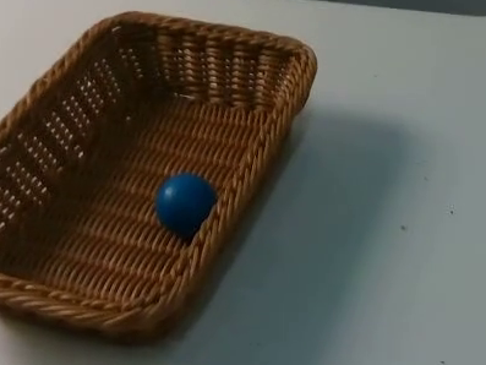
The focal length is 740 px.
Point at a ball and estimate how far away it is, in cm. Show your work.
Position in the image: (185, 201)
Opposite edges: (166, 228), (200, 177)
Span in pixels = √((200 − 166)² + (228 − 177)²) = 61 px
Actual span ≈ 4.1 cm
Depth = focal length × actual span ÷ span in pixels = 740 × 4.1 ÷ 61 = 49.7 cm
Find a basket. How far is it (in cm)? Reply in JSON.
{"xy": [156, 97], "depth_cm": 61.0}
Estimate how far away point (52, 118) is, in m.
0.531
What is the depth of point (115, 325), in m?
0.402
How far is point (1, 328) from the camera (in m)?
0.475
